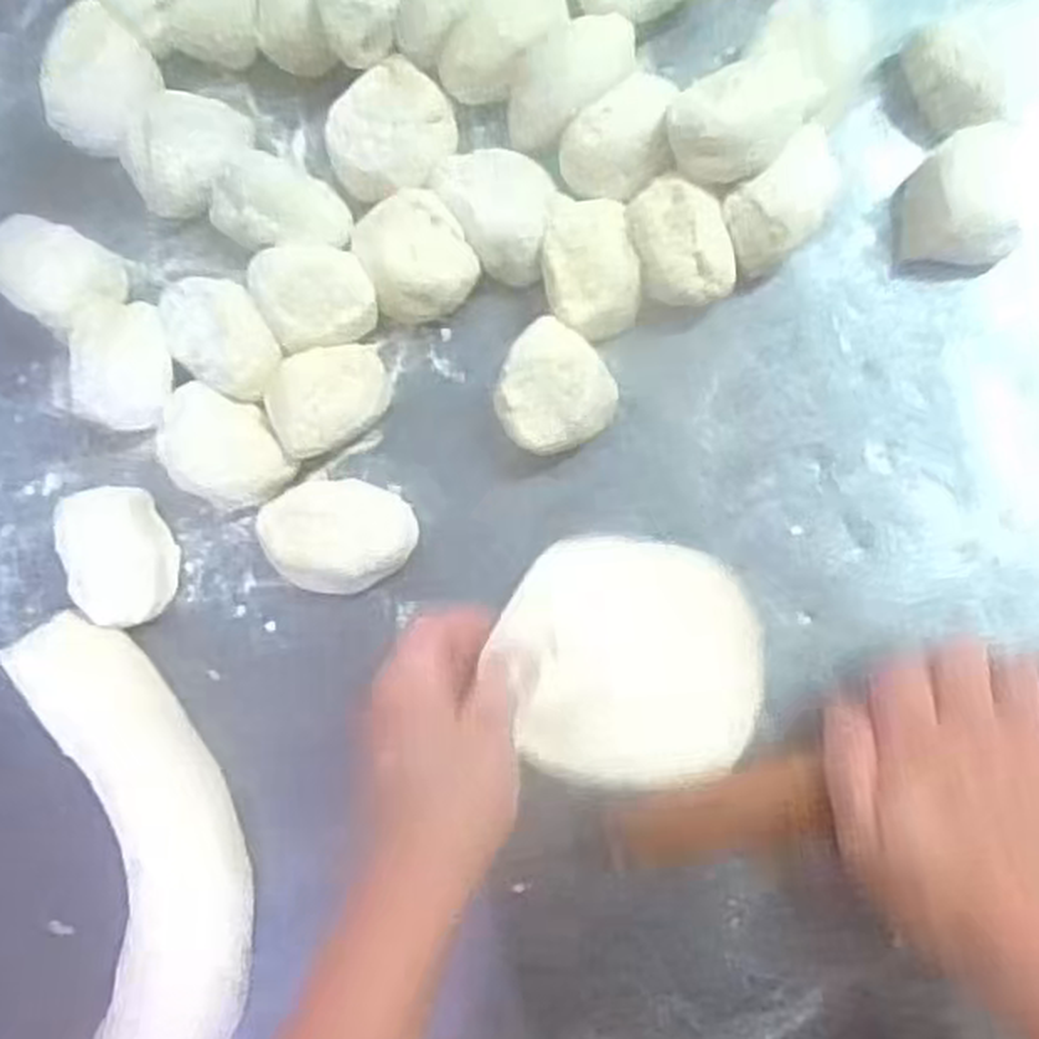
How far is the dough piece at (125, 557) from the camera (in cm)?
44.9
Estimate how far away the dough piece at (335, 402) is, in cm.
44.0
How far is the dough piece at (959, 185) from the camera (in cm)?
42.5
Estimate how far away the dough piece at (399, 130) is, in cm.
45.0
